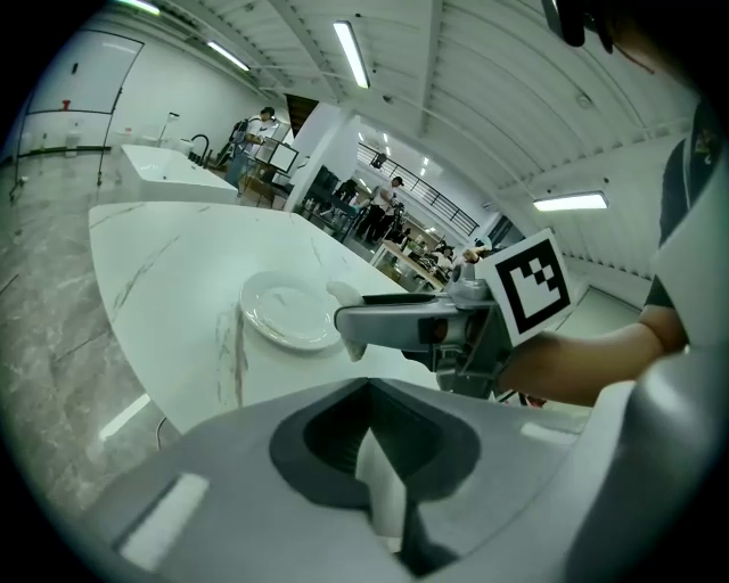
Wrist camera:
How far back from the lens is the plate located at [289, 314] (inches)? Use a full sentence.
The plate located at [289, 314] has a depth from the camera of 8.8 in.
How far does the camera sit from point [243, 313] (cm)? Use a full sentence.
Point [243, 313] lies at roughly 17.7 cm from the camera.
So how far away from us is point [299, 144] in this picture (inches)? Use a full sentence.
In camera coordinates, point [299, 144] has a depth of 130.5 in.
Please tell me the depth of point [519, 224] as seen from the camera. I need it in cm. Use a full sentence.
In camera coordinates, point [519, 224] has a depth of 260.8 cm.
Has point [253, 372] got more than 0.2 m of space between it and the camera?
no
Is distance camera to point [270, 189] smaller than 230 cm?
no
